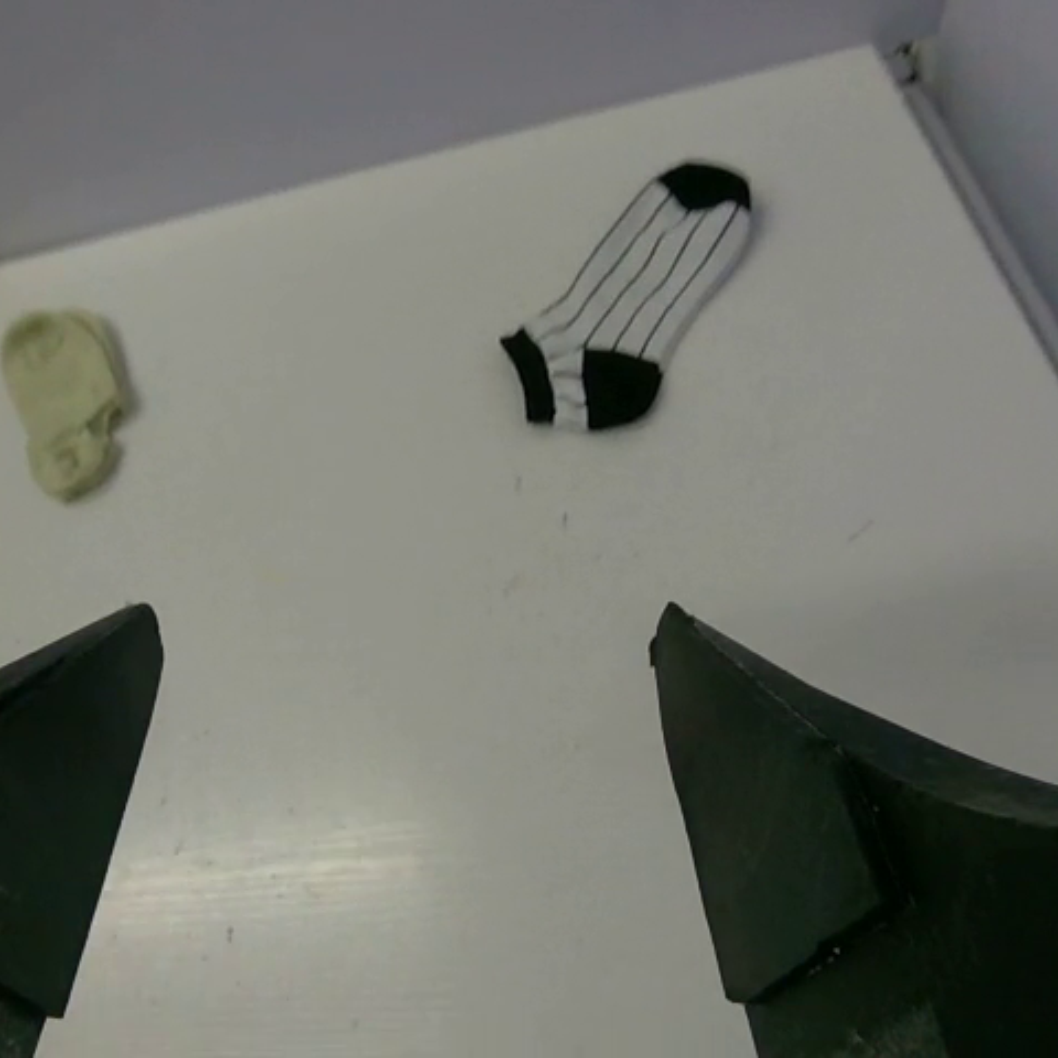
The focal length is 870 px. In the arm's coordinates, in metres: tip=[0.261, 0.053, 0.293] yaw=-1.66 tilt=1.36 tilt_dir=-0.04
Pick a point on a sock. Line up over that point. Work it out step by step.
Sock: at (589, 358)
Spot straight below the gripper: (579, 846)
Gap right in the image ≈ 0.026 m
Gap up in the image ≈ 0.272 m
Image right, in the arm's axes = (cos(yaw), sin(yaw)) = (cos(-1.66), sin(-1.66)) = (-0.089, -0.996)
Image up, in the arm's axes = (-sin(yaw), cos(yaw)) = (0.996, -0.089)
Move = gap right · image right + gap up · image up = 0.026 · (-0.089, -0.996) + 0.272 · (0.996, -0.089) = (0.269, -0.050) m
New position = tip + move = (0.261, 0.053) + (0.269, -0.050) = (0.530, 0.003) m
Distance to move = √(0.269² + (-0.050)²) = 0.274 m
Lined up to begin with (within 0.02 m)? 0.274 ≥ 0.02, so no
